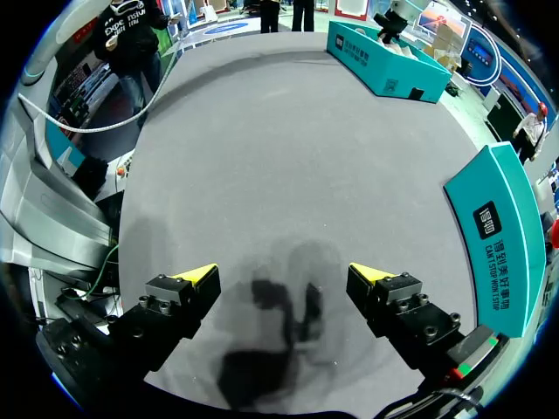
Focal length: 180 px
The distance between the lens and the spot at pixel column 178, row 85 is 17 inches.
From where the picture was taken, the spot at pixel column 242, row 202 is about 10 inches away.
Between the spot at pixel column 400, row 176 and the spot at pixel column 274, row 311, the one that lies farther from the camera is the spot at pixel column 400, row 176.
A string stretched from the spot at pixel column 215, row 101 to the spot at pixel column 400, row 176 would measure 17 inches.
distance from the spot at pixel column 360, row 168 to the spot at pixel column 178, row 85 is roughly 23 inches
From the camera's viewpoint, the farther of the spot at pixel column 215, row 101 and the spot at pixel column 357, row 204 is the spot at pixel column 215, row 101.
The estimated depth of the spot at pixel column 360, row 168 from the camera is 11 inches.
